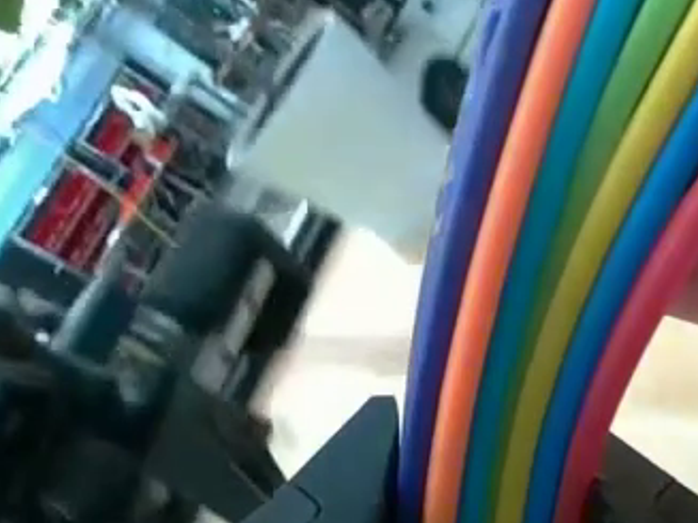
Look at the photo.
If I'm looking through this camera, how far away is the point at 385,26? ~16 ft
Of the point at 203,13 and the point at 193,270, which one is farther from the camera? the point at 203,13
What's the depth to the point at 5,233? ~15 ft
